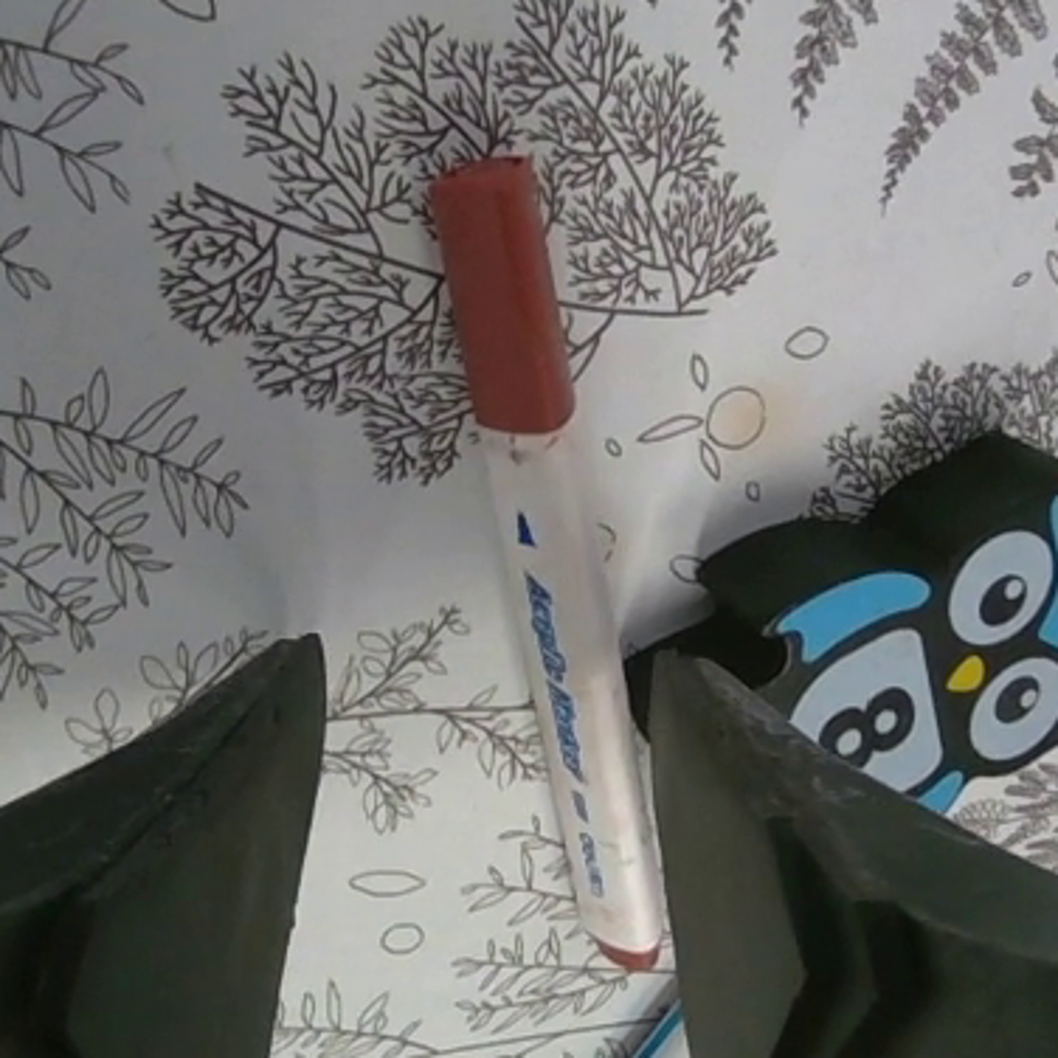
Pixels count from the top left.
Estimate the small red-brown pen cap seen at (485, 195)'s real width, not how big it looks in the image. I need it in cm. A rough figure will do. Reply in plain English.
Answer: Best guess: 1 centimeter.
Give an estimate of the overall length of the small red-brown pen cap seen at (485, 195). I need it in cm. A rough figure will do. Reply in plain English.
Answer: Somewhere around 3 centimeters.
